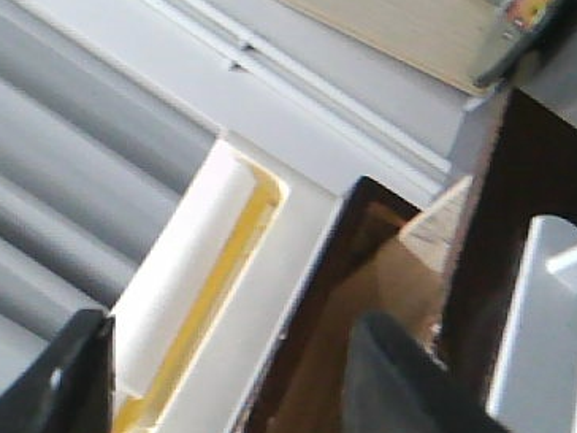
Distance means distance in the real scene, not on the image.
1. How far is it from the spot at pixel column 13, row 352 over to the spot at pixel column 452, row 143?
74.9 centimeters
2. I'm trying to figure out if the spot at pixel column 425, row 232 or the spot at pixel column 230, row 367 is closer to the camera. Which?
the spot at pixel column 230, row 367
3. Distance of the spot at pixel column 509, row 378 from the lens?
24.4 centimeters
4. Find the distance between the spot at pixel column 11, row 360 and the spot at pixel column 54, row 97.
39.3 centimeters
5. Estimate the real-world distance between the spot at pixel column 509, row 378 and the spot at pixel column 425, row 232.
16.2 centimeters
